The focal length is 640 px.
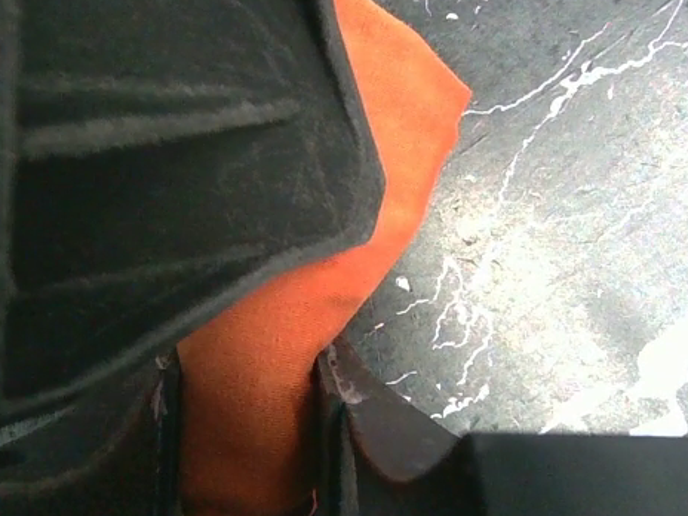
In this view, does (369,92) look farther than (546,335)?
No

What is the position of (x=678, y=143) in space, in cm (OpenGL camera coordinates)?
(7.6, 2.6, -15.4)

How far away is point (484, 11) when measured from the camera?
15.9 cm

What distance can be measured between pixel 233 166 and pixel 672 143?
0.390 ft

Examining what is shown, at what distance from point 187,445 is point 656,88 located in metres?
0.132

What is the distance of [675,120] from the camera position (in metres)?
0.154

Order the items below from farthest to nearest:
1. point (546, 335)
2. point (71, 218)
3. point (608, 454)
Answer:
point (546, 335) > point (71, 218) > point (608, 454)

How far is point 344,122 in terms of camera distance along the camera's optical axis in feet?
0.304

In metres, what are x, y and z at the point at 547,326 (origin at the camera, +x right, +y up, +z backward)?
(0.047, -0.016, -0.153)

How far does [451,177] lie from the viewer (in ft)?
0.515

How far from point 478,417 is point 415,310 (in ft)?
0.094

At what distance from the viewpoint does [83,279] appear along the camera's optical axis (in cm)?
6.1

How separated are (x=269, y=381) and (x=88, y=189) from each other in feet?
0.229

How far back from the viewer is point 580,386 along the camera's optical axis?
5.97 inches

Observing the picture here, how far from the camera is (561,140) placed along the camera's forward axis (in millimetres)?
156

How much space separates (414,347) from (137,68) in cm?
10.9

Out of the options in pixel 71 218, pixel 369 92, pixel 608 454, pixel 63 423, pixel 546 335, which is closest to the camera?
pixel 608 454

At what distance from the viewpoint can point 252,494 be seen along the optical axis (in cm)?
13.0

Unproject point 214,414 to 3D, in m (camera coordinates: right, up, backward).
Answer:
(-0.025, -0.031, -0.123)

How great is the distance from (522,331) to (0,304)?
0.125 metres

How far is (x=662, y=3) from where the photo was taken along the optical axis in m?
0.156

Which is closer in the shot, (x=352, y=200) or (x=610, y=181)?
(x=352, y=200)

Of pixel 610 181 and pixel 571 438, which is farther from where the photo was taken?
pixel 610 181
